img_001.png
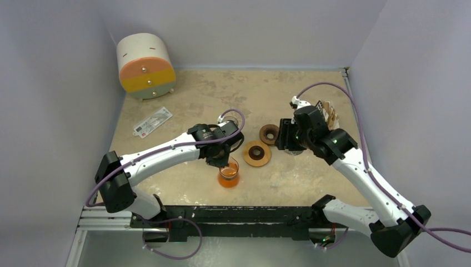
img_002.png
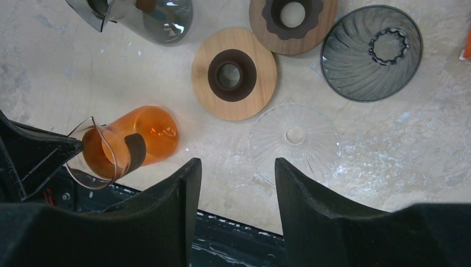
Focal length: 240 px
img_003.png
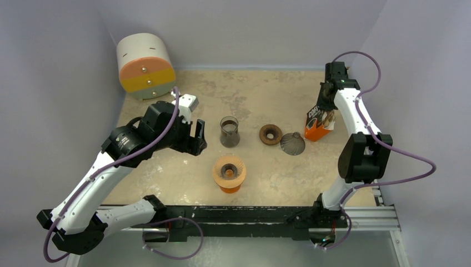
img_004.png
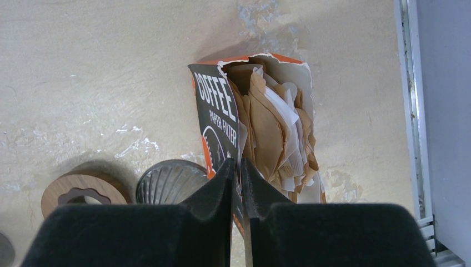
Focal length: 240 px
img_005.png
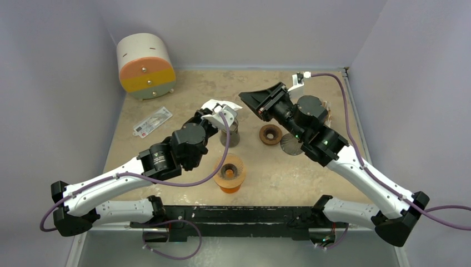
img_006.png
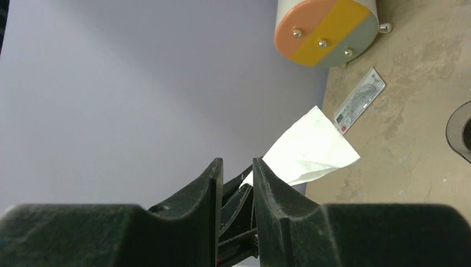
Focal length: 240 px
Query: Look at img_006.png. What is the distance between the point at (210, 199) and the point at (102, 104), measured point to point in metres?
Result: 0.711m
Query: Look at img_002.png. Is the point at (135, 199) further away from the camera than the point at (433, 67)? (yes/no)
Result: no
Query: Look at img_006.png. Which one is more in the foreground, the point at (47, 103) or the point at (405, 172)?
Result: the point at (405, 172)
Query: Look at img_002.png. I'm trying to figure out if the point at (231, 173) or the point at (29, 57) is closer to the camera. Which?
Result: the point at (231, 173)
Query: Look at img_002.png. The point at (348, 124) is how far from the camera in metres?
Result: 0.307m
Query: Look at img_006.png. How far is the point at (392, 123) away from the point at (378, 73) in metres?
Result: 0.141m
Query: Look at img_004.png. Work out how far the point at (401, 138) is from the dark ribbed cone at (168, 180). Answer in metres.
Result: 0.300m
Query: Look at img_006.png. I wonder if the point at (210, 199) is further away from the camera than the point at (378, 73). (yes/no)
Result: no
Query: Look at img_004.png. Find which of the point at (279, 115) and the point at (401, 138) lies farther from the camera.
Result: the point at (401, 138)
